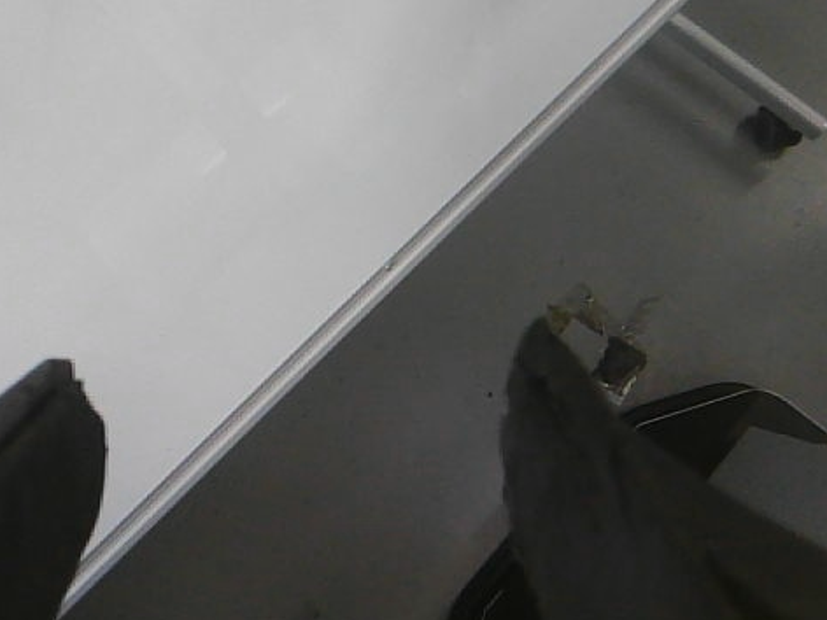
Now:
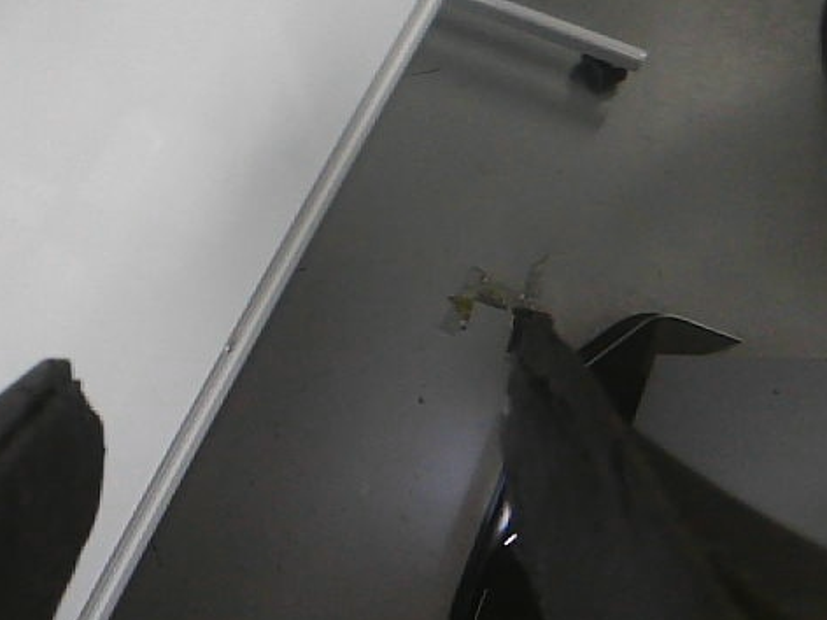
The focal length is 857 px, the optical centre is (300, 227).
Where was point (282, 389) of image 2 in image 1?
[358, 340]
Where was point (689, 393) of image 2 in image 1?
[778, 469]
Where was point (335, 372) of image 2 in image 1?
[414, 340]
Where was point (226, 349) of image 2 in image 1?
[383, 270]
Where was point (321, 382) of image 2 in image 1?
[397, 345]
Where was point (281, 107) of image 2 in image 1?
[511, 54]
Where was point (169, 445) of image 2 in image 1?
[305, 340]
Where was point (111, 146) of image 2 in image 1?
[355, 39]
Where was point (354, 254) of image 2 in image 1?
[467, 235]
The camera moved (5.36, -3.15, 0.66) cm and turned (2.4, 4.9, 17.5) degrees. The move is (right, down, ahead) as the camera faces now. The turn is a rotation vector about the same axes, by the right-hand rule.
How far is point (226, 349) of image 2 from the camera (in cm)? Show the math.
In image 1: (383, 270)
Lens distortion: small
Without the rotation = (383, 270) rotated by (-2.4, -4.9, -17.5) degrees = (325, 289)
Parallax in x = 325 - 226 = 99 px
Pixels from centre = 325 - 300 = 25 px
Depth = (focal length · move right - pixels from centre · move ahead) / parallax = (857 · 5.36 - 25 · 0.66) / 99 = (4593.52 - 16.5) / 99 = 4577.02 / 99 = 46.2 cm
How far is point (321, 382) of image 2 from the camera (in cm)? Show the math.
In image 1: (397, 345)
Lens distortion: small
Without the rotation = (397, 345) rotated by (-2.4, -4.9, -17.5) degrees = (361, 357)
Parallax in x = 361 - 321 = 40 px
Pixels from centre = 361 - 300 = 61 px
Depth = (focal length · move right - pixels from centre · move ahead) / parallax = (857 · 5.36 - 61 · 0.66) / 40 = (4593.52 - 40.26) / 40 = 4553.26 / 40 = 113.8 cm
